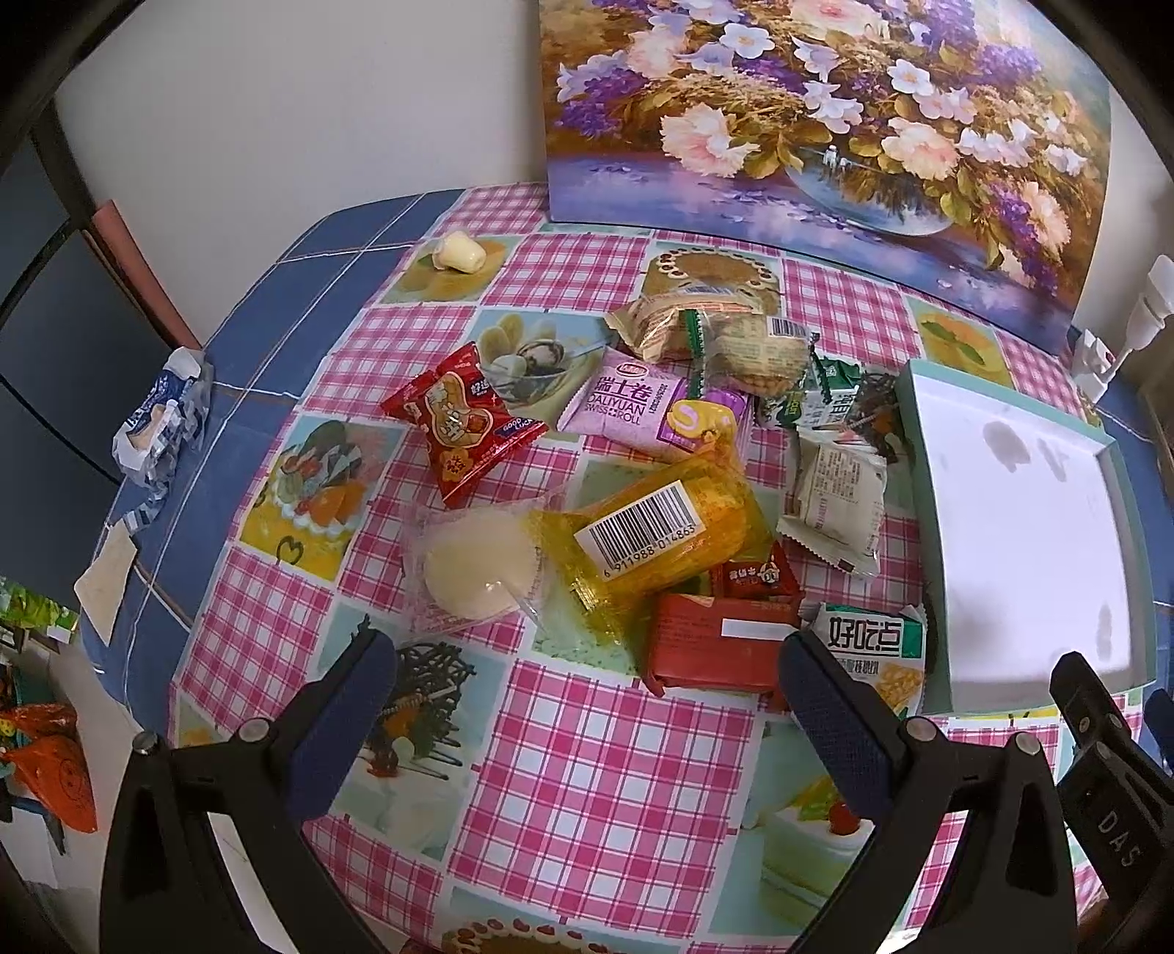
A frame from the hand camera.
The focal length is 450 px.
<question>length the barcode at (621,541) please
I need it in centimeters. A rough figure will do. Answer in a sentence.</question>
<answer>It's 5 cm long.</answer>
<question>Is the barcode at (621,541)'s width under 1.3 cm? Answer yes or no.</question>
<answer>No.</answer>
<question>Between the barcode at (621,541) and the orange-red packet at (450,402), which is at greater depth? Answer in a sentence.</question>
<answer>I'd go with the orange-red packet.</answer>
